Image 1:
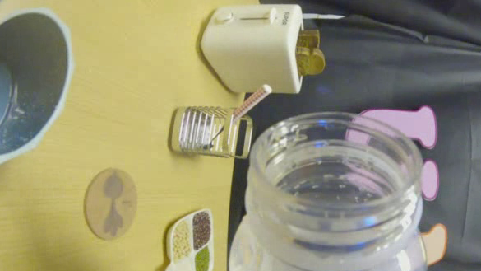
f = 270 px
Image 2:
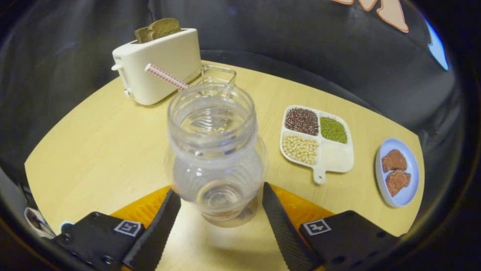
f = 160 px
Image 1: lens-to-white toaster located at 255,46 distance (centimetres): 42.1
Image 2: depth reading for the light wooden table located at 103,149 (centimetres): 26.0
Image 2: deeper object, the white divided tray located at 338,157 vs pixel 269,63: pixel 269,63
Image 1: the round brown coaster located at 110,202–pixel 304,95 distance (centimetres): 70.1
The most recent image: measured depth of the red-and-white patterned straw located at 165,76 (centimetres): 20.1
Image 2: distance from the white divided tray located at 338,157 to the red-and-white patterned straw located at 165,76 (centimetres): 31.1
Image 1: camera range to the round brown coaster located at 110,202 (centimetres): 27.7
